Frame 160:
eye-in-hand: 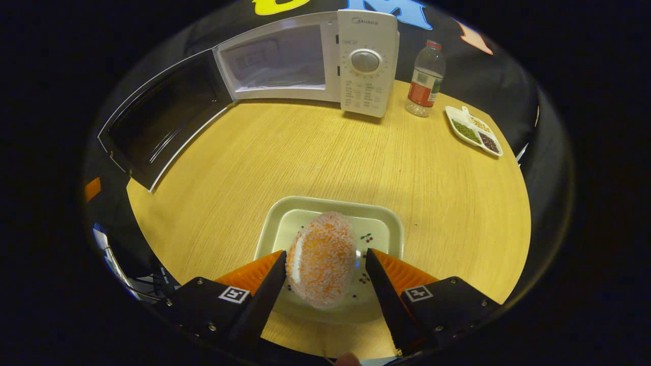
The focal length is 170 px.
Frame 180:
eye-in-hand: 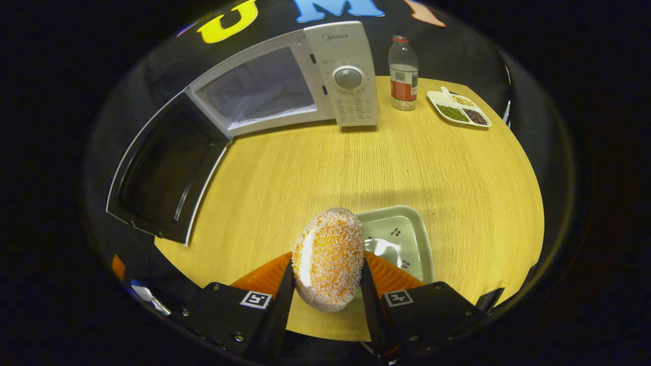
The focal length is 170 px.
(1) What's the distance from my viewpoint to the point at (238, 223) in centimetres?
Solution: 28.3 cm.
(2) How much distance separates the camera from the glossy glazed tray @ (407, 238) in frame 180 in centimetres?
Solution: Roughly 19.4 cm from the viewpoint.
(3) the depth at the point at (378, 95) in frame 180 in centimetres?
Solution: Its depth is about 37.4 cm.
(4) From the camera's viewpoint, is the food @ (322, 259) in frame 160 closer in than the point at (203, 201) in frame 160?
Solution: yep
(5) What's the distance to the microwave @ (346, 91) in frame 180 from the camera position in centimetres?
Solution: 23.0 cm, roughly.
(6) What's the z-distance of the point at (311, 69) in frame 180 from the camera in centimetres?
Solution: Roughly 22.2 cm from the viewpoint.
